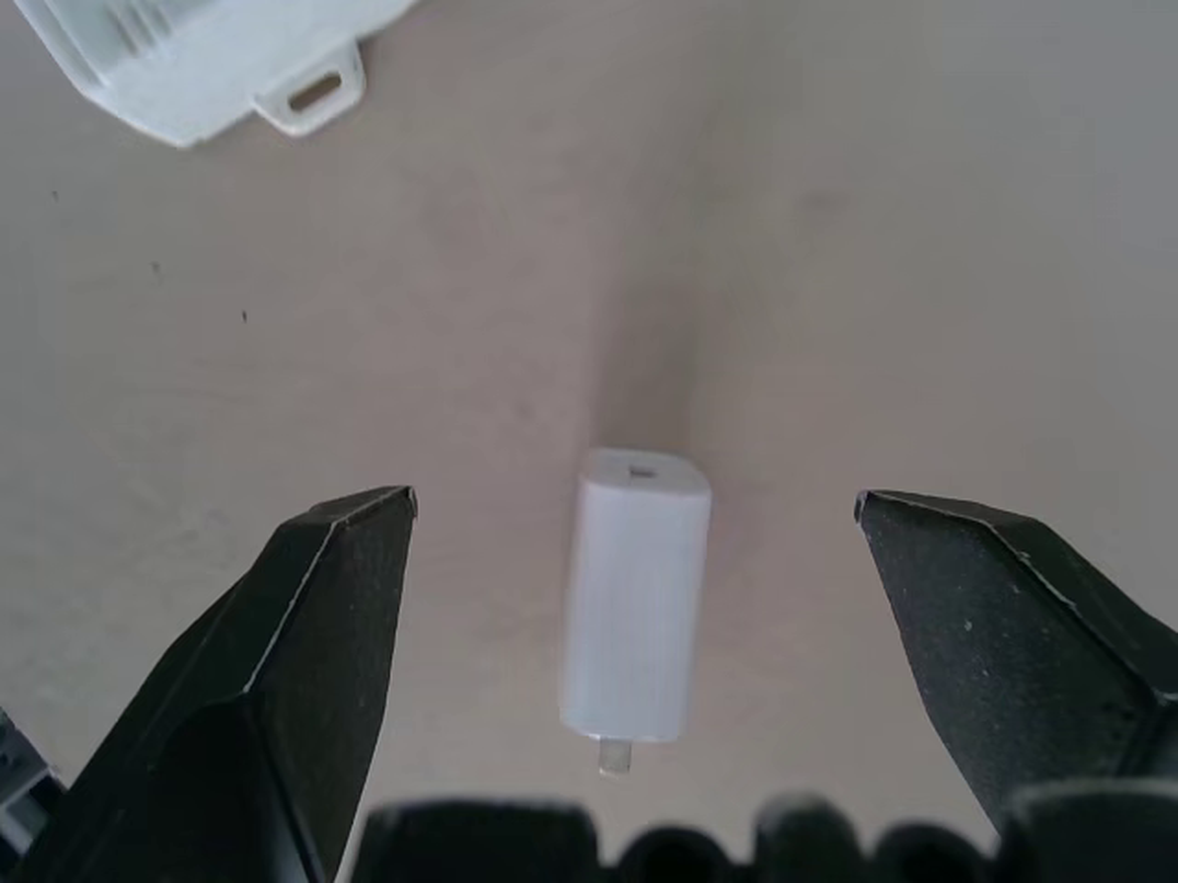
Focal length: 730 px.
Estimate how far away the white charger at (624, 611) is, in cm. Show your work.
Physical size ≈ 2.3 cm
Endpoints: (565, 605), (697, 620)
Size in pixels = sqrt((697 - 565)^2 + (620 - 605)^2) = 133 px
Distance = focal length * physical size / size in pixels = 730 * 2.3 / 133 = 12.6 cm
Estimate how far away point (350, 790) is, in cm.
7.7
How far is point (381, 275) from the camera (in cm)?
15.0
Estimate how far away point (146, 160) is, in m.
0.143
